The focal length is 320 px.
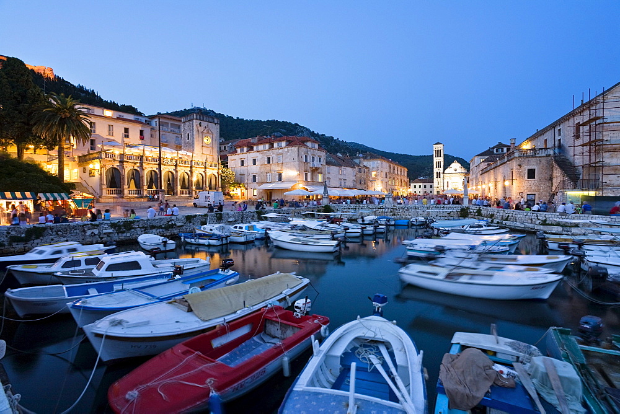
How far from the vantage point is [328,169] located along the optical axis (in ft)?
192

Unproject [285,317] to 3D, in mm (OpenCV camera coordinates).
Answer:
(-687, 3105, 9023)

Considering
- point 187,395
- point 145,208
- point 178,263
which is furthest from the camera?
point 145,208

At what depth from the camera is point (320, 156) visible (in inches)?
2185

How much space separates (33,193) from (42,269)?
675 inches

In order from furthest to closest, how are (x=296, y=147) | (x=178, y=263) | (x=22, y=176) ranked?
(x=296, y=147)
(x=22, y=176)
(x=178, y=263)

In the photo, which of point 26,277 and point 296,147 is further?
point 296,147

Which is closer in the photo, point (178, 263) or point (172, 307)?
point (172, 307)

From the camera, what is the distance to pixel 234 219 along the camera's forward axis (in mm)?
35906

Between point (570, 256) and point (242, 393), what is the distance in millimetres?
16672

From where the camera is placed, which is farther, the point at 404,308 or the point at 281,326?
the point at 404,308

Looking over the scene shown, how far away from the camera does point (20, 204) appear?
991 inches

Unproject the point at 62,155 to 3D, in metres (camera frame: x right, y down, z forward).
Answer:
(-25.06, -5.25, 32.62)

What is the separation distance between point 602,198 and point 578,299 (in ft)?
64.9

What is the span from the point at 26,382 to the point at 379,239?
28.0 metres

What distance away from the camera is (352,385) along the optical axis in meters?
5.17

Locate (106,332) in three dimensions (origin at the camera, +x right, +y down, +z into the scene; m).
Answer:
(-4.68, 2.90, 7.42)

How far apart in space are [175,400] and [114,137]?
178 feet

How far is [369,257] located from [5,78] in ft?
126

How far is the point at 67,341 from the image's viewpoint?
9867 millimetres

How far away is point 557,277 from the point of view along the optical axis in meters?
12.5

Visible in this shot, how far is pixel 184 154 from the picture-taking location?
47.9m

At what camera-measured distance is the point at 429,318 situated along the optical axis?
12.0 meters
